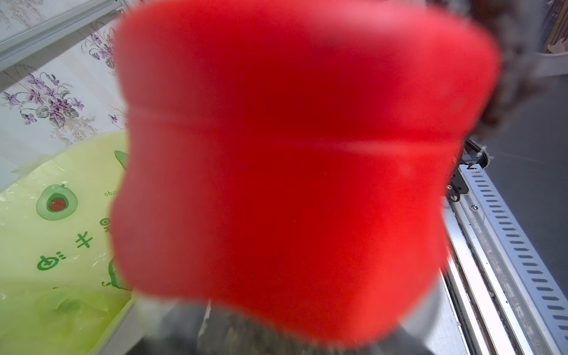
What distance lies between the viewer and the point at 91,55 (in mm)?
511

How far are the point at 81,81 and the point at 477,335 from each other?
2.977 ft

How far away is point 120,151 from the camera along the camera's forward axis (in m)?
0.25

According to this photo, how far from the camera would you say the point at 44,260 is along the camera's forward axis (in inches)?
9.76

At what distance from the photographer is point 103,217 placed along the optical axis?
28.6 centimetres

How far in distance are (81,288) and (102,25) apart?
2.048 feet

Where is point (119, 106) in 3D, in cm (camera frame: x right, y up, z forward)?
(-46.5, 18.6, 57.5)

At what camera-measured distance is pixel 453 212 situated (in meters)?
0.39

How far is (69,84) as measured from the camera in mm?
470

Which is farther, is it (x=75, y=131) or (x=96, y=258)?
(x=75, y=131)

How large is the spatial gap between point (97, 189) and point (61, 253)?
8.6 centimetres

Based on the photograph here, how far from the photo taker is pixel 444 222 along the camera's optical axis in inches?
14.47

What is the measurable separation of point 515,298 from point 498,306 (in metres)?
0.03

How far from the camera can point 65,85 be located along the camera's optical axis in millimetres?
462

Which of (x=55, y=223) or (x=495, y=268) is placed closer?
(x=55, y=223)

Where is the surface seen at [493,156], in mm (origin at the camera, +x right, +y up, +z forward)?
(459, 39, 430)

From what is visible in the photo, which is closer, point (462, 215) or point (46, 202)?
point (46, 202)
